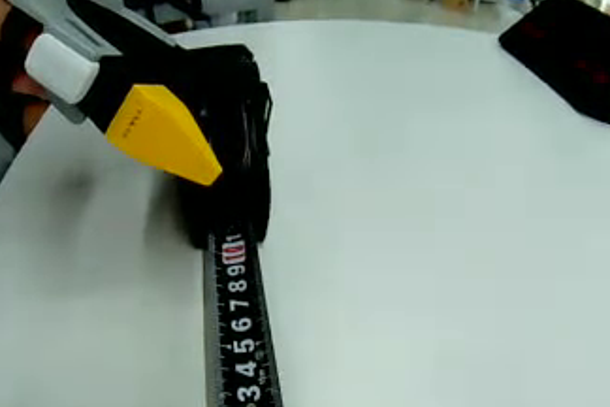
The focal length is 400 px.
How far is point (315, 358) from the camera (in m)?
0.157
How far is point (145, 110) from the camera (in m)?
0.148
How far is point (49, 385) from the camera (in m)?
0.151
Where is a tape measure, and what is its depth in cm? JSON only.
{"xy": [247, 402], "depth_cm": 12.3}
